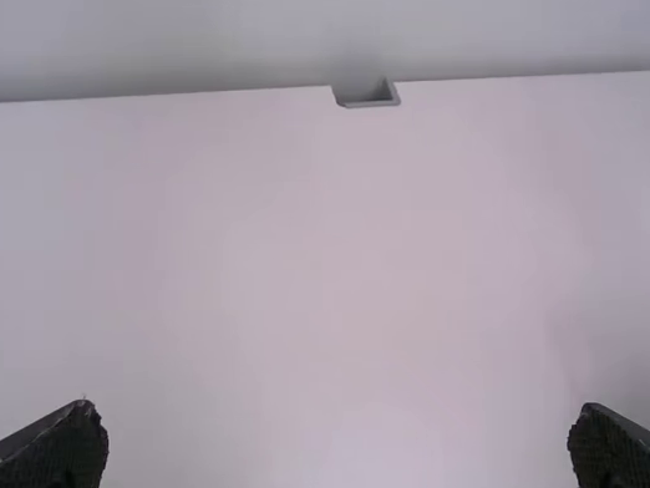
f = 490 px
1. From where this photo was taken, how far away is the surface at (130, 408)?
31 centimetres
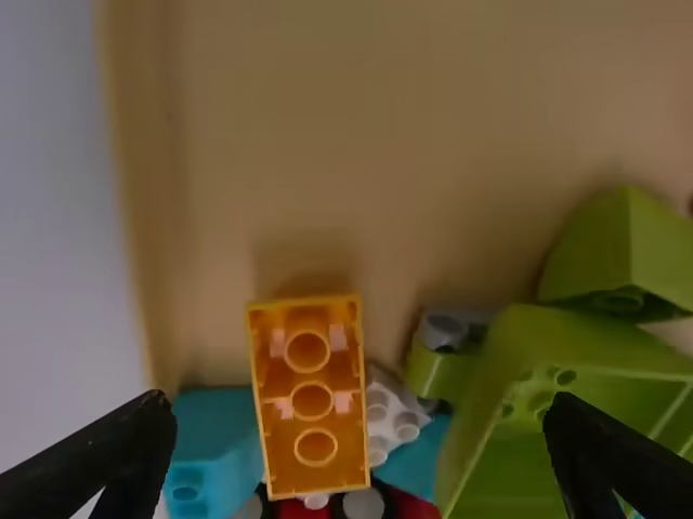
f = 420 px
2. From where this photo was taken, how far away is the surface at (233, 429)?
14 centimetres
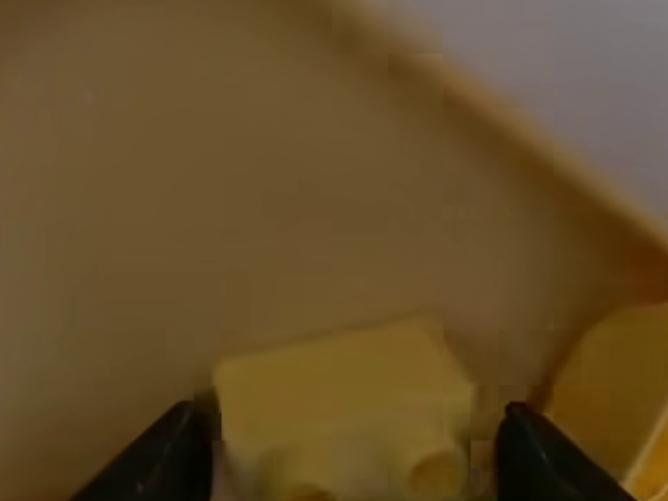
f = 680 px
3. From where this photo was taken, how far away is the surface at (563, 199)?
11 centimetres
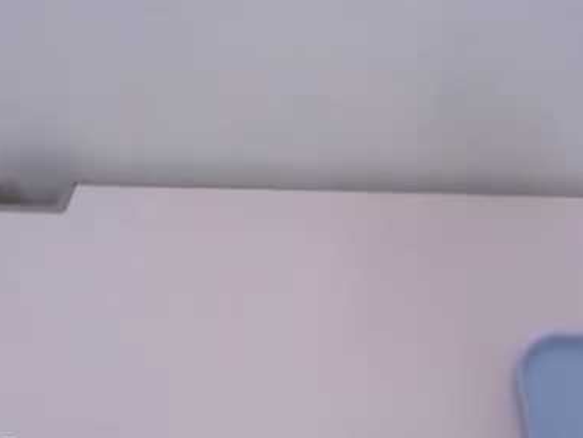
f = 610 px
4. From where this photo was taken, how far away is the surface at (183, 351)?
39 centimetres
